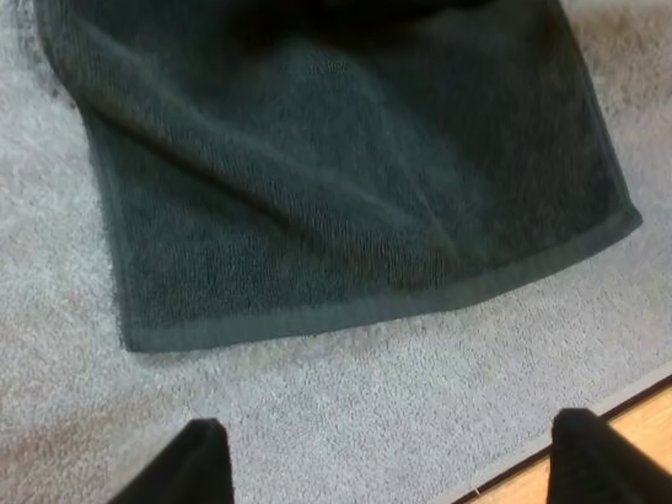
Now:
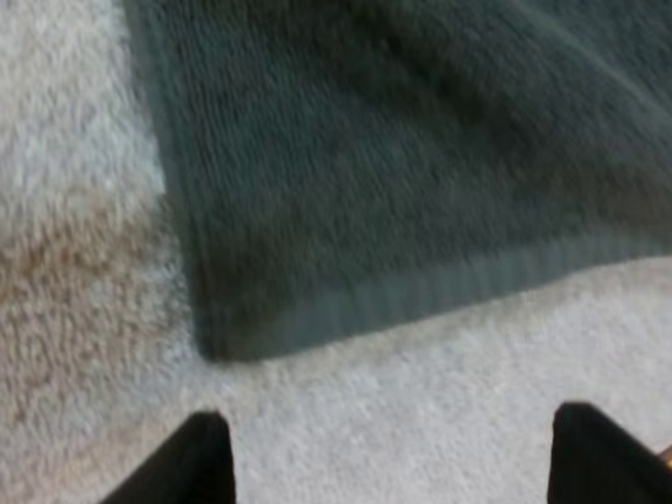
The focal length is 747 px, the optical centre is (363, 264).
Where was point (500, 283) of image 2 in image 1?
[324, 323]
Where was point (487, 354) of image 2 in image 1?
[320, 368]
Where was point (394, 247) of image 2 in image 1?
[245, 295]
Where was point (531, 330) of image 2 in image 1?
[352, 355]
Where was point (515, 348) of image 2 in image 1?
[341, 366]
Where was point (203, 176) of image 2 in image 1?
[129, 252]
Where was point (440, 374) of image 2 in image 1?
[286, 376]
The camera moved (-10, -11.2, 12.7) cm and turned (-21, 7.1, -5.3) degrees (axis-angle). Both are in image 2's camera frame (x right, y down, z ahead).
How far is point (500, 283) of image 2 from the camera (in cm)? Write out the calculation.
In image 1: (324, 323)
Lens distortion: small
With the camera's turn undone = (324, 323) rotated by (21, -7.1, 5.3) degrees = (233, 33)
Disparity in x = 233 - 500 = -267 px
Pixels from centre = 233 - 363 = -130 px
Depth = (focal length * move right - pixels from centre * move ahead) / disparity = (747 * (-10) - (-130) * 12.7) / (-267) = (-7470 - (-1651)) / (-267) = -5819 / (-267) = 21.8 cm
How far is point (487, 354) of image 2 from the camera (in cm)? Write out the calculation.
In image 1: (320, 368)
Lens distortion: small
With the camera's turn undone = (320, 368) rotated by (21, -7.1, 5.3) degrees = (227, 81)
Disparity in y = 81 - 354 = -273 px
Pixels from centre = 81 - 264 = -183 px
Depth = (focal length * move down - pixels from centre * move ahead) / disparity = (747 * (-11.2) - (-183) * 12.7) / (-273) = (-8366.4 - (-2324.1)) / (-273) = -6042.3 / (-273) = 22.1 cm
